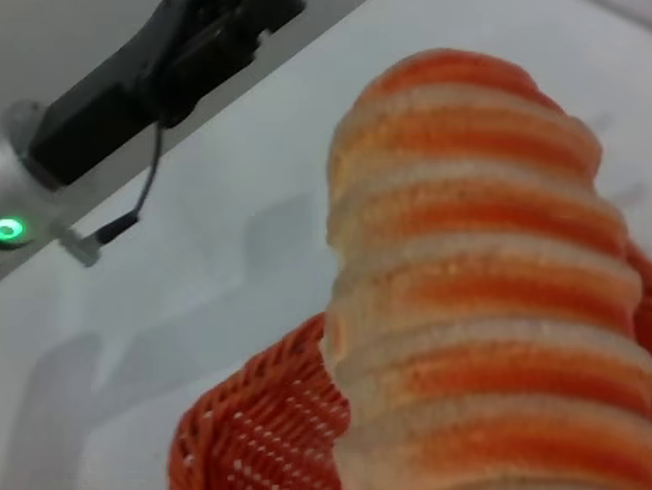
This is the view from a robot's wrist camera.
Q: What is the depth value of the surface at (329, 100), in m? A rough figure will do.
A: That's 0.76 meters.
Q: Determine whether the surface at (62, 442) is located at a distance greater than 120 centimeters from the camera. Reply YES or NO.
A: NO
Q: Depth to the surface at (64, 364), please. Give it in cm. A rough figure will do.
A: Looks like 71 centimeters.
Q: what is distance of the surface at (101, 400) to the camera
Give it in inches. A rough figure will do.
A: Depth: 26 inches.
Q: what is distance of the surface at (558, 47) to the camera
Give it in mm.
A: Estimated at 645 millimeters.
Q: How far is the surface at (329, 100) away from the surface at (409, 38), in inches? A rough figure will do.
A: roughly 3 inches
